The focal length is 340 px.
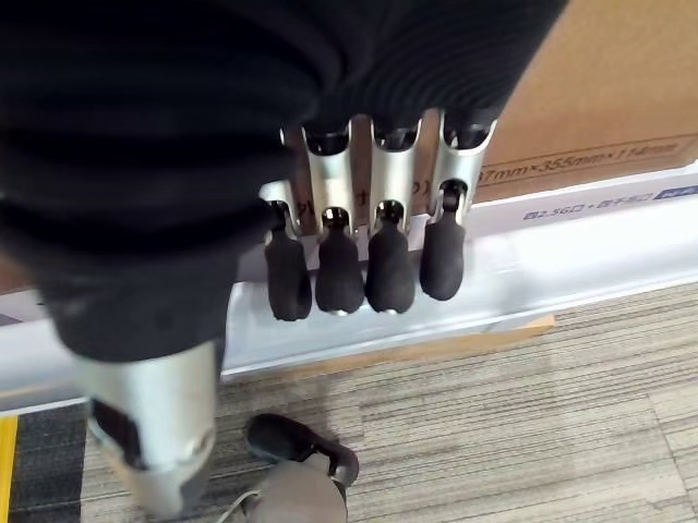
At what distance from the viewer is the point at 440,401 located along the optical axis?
0.542m

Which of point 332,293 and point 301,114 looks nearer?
point 301,114

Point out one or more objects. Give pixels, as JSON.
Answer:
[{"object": "carpet", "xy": [524, 413]}, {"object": "white box wall", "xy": [567, 262]}]

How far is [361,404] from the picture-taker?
548 millimetres

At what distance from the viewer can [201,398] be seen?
0.235 ft

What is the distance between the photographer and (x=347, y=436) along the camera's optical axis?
53.8 centimetres

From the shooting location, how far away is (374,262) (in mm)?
107

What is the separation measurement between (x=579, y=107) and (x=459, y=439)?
524 millimetres

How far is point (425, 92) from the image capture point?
0.242ft

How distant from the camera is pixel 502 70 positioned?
0.228 feet

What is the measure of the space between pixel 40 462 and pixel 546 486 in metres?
0.793

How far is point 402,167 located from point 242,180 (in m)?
0.054

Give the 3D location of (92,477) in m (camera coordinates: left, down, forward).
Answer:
(0.384, 0.319, 0.549)

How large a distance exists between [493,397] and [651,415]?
23.2 centimetres

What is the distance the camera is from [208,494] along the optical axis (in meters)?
0.531

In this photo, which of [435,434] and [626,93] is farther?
[435,434]

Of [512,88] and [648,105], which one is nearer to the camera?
[512,88]

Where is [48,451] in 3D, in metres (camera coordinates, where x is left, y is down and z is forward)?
(0.465, 0.283, 0.560)
